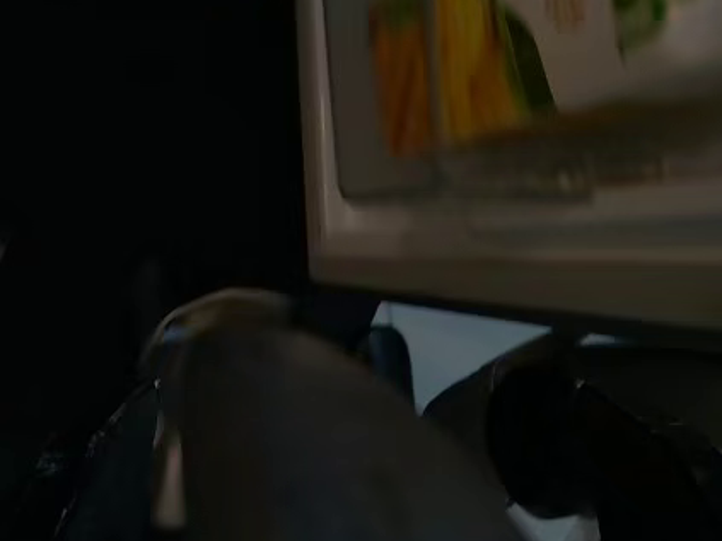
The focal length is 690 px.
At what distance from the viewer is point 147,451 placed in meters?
0.100

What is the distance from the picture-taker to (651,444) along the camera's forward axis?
0.283 feet

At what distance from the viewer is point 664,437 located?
0.085m

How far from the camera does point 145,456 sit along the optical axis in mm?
99

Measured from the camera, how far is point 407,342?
751mm

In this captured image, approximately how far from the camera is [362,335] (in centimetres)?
72.2
